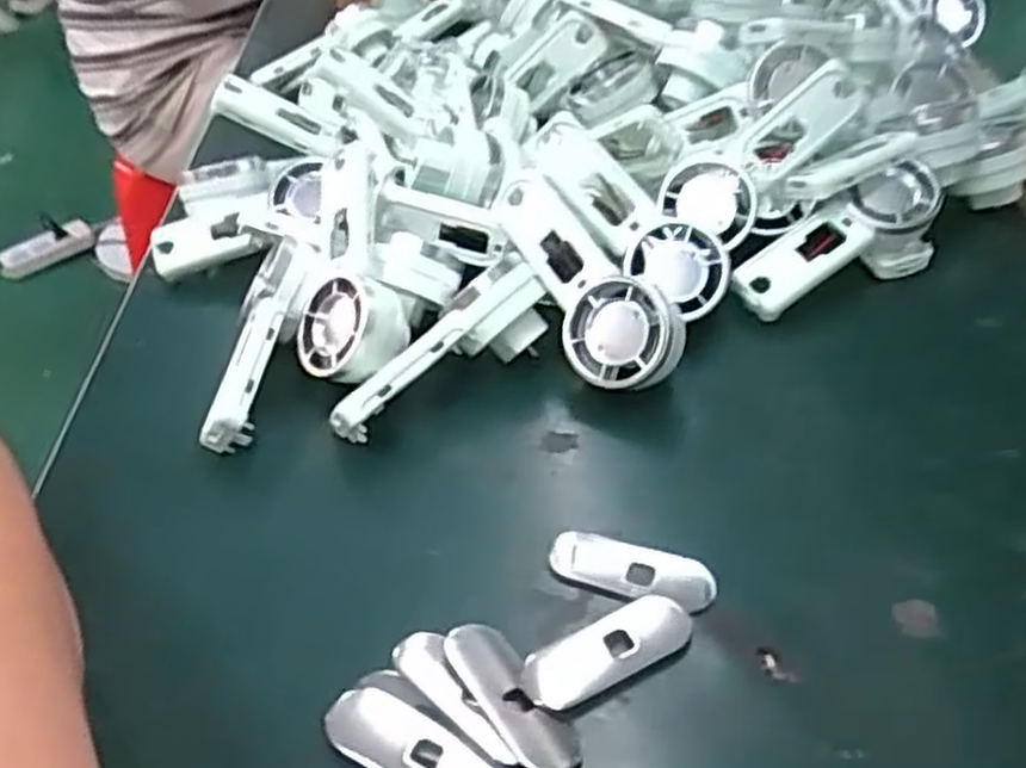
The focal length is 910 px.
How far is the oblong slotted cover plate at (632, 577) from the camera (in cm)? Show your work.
Edge pixels: (549, 551), (716, 594)
Physical span ≈ 5.2 cm
Apparent span = √((716 - 549)² + (594 - 551)²) = 172 px
Depth = focal length × physical span / apparent span = 910 × 5.2 / 172 = 27.5 cm
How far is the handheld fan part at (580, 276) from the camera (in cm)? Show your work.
Edge pixels: (493, 206), (664, 379)
Physical span ≈ 9.0 cm
Apparent span = √((664 - 493)² + (379 - 206)²) = 243 px
Depth = focal length × physical span / apparent span = 910 × 9.0 / 243 = 33.7 cm
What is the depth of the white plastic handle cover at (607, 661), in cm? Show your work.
Edge pixels: (526, 694), (685, 611)
Physical span ≈ 5.0 cm
Apparent span = √((685 - 526)² + (694 - 611)²) = 179 px
Depth = focal length × physical span / apparent span = 910 × 5.0 / 179 = 25.4 cm
